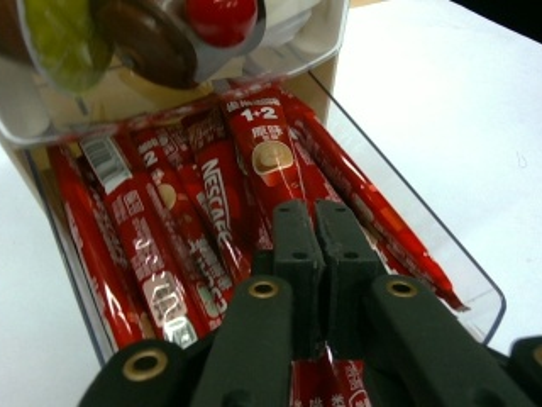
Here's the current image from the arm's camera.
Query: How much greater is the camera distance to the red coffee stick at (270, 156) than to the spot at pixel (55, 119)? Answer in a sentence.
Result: The red coffee stick at (270, 156) is more remote from the camera than the spot at pixel (55, 119) by 0.9 in.
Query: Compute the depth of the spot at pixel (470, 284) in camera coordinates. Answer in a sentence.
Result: In camera coordinates, the spot at pixel (470, 284) has a depth of 7.6 in.
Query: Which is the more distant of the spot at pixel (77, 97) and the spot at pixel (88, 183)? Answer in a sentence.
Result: From the camera's viewpoint, the farther of the spot at pixel (77, 97) and the spot at pixel (88, 183) is the spot at pixel (88, 183).
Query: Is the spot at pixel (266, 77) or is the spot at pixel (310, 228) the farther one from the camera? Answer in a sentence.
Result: Of the spot at pixel (266, 77) and the spot at pixel (310, 228), the more distant from the viewpoint is the spot at pixel (266, 77).
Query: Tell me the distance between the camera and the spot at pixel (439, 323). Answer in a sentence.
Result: The camera's distance to the spot at pixel (439, 323) comes out to 2.4 in.
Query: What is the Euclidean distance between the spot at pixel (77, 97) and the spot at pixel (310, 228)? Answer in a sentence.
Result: The distance separating the spot at pixel (77, 97) and the spot at pixel (310, 228) is roughly 3.3 in.
